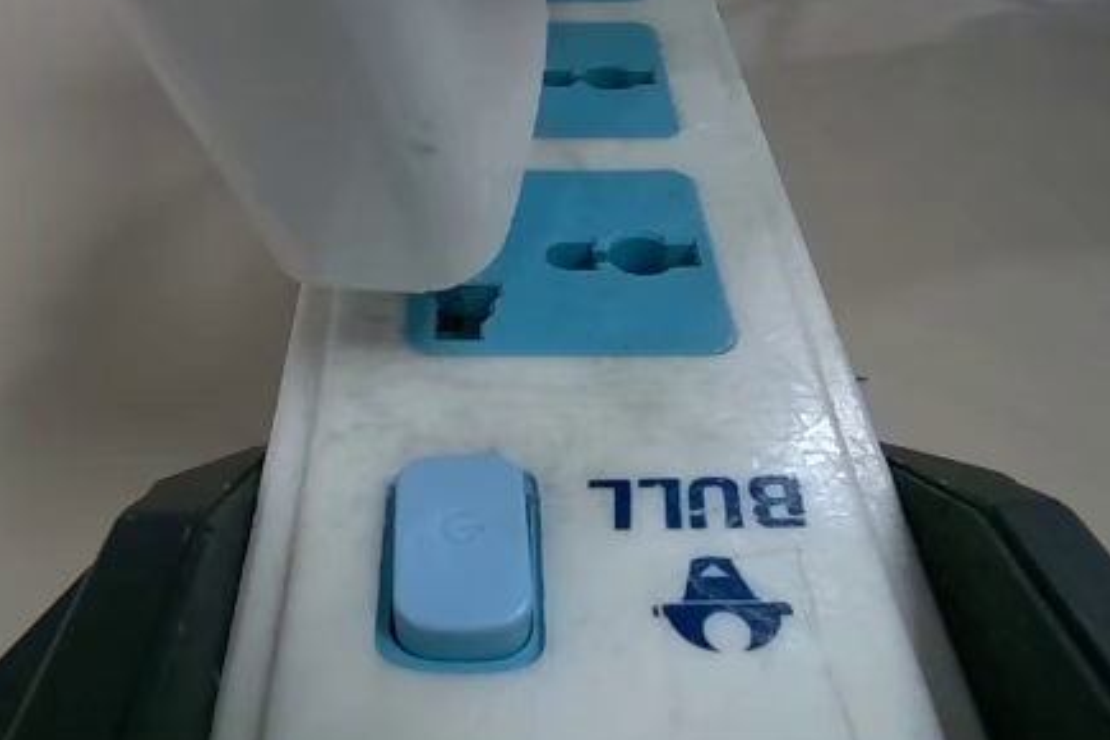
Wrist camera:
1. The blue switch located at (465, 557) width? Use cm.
~1.2 centimetres.
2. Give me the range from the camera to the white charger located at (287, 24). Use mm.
~62 millimetres.
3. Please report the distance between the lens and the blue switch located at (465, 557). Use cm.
~7.8 centimetres.
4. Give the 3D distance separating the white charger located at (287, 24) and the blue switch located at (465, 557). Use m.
~0.040 metres.
